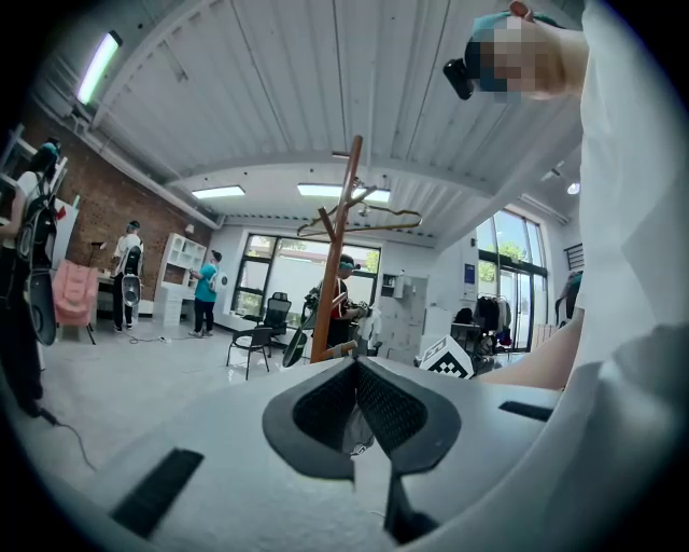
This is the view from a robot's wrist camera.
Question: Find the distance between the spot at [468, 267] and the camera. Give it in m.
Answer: 3.364

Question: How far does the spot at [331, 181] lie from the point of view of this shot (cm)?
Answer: 226.7

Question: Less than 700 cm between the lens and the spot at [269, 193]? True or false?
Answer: True.

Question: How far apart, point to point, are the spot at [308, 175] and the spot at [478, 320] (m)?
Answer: 4.383

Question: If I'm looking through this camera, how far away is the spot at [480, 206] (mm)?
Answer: 1835

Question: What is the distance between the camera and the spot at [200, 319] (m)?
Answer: 2.444

